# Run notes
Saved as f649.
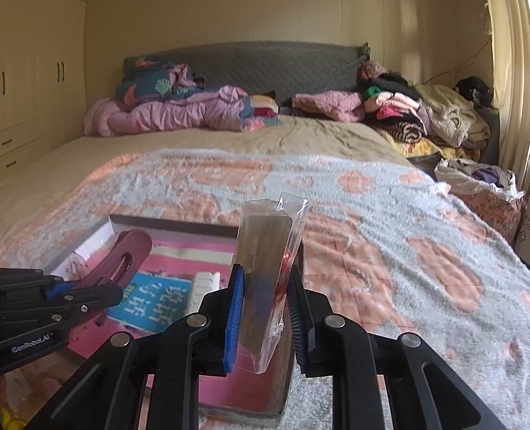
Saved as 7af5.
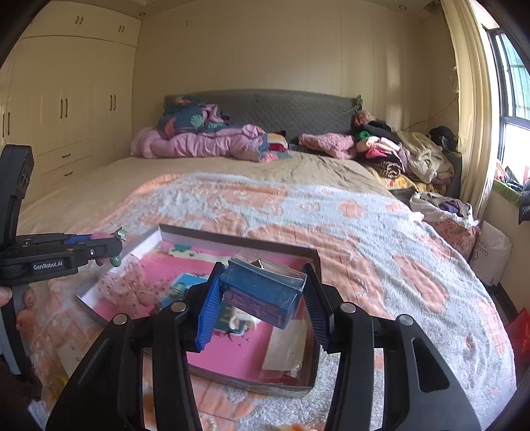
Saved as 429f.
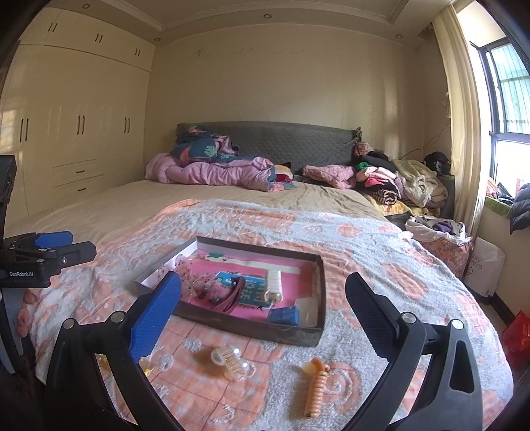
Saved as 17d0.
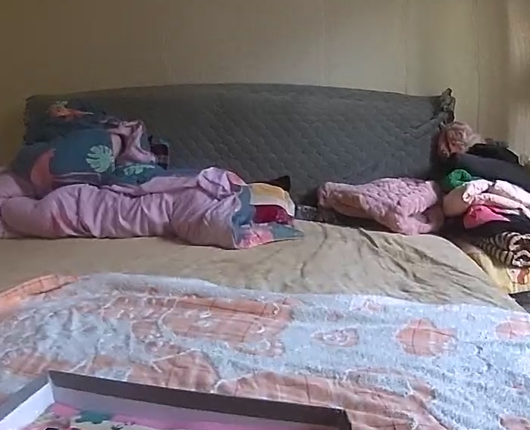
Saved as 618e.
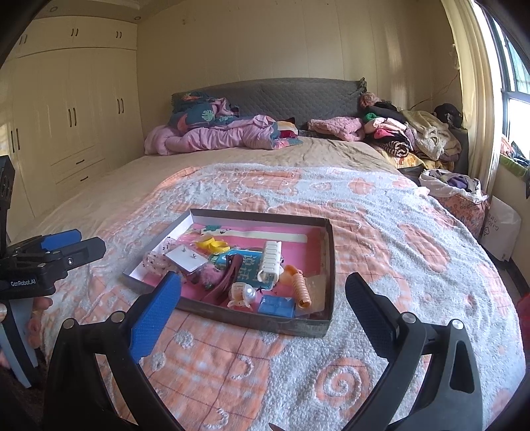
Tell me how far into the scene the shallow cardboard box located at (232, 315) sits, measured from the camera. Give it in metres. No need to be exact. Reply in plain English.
The shallow cardboard box located at (232, 315) sits about 0.2 meters away.
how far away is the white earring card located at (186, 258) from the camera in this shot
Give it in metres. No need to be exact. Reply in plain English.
0.3 meters, roughly.
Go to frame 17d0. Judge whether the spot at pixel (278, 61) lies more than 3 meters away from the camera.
No.
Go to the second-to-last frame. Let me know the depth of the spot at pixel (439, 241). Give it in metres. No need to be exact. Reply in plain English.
Somewhere near 1.5 meters.
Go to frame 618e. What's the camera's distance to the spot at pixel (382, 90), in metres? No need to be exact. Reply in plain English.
I'd estimate 1.6 meters.
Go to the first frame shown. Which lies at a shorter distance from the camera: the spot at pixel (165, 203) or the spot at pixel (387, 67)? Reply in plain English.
The spot at pixel (165, 203) sits closer.
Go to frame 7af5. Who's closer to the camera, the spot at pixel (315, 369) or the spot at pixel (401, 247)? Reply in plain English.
Pretty sure it's the spot at pixel (315, 369).
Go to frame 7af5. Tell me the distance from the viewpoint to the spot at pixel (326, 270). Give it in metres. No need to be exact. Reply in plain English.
It's 0.3 meters away.
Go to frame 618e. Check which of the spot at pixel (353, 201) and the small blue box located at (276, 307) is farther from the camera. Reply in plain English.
Farther: the spot at pixel (353, 201)
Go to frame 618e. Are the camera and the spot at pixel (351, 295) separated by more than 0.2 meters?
No.
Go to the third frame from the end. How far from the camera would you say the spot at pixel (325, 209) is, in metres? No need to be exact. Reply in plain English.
1.0 meters or so.
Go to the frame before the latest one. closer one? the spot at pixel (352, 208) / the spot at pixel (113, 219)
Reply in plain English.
The spot at pixel (113, 219) is closer to the camera.
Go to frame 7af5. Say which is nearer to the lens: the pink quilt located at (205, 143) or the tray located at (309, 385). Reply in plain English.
Pretty sure it's the tray.
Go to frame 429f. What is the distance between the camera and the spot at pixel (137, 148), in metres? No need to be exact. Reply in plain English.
I'd say 2.4 meters.
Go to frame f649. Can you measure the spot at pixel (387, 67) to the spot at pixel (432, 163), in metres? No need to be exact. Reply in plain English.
Roughly 1.1 meters.
